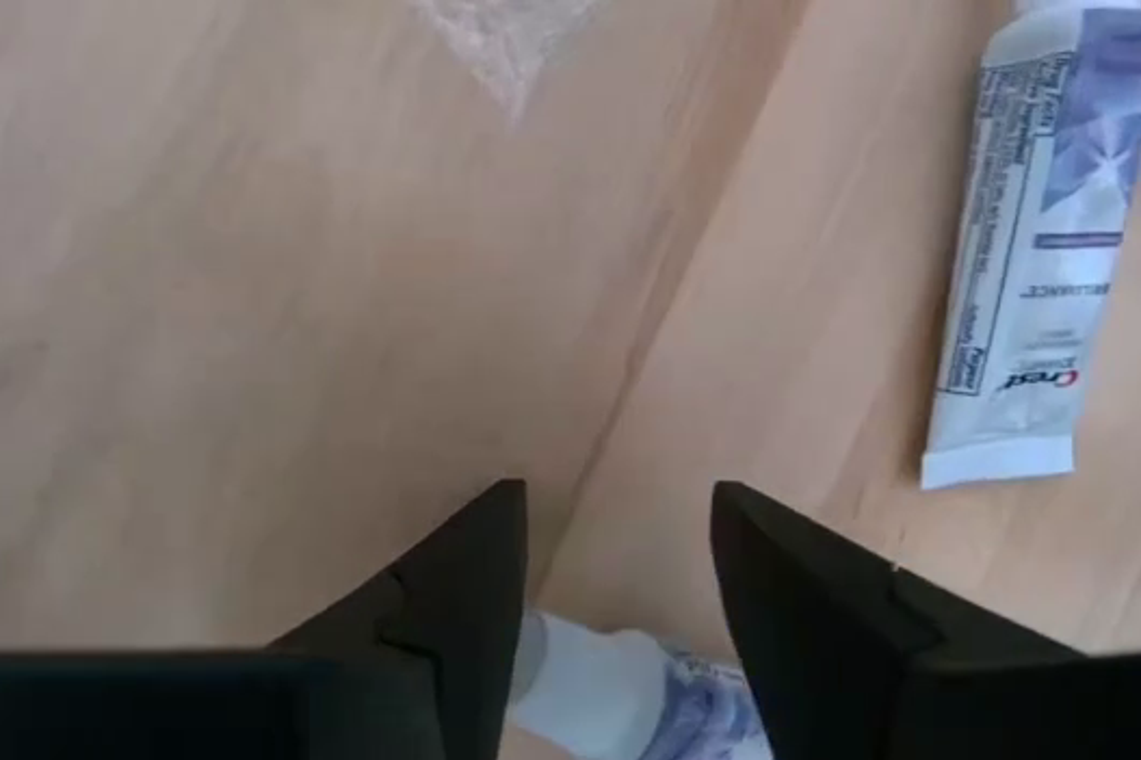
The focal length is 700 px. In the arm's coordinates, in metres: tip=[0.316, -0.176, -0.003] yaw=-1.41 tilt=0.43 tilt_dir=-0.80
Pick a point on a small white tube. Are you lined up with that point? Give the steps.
Small white tube: pixel (607, 693)
Spot straight below the gripper: (616, 515)
Error right in the picture ≈ -0.008 m
Error up in the picture ≈ -0.022 m
Picture right, in the arm's axes = (cos(yaw), sin(yaw)) = (cos(-1.41), sin(-1.41)) = (0.160, -0.987)
Picture up, in the arm's axes = (-sin(yaw), cos(yaw)) = (0.987, 0.160)
Move = error right · picture right + error up · picture up = -0.008 · (0.160, -0.987) + (-0.022) · (0.987, 0.160) = (-0.023, 0.004) m
New position = tip + move = (0.316, -0.176) + (-0.023, 0.004) = (0.293, -0.172) m
Length of the move = √((-0.023)² + 0.004²) = 0.023 m
Lined up (within 0.02 m)? 0.023 ≥ 0.02, so no
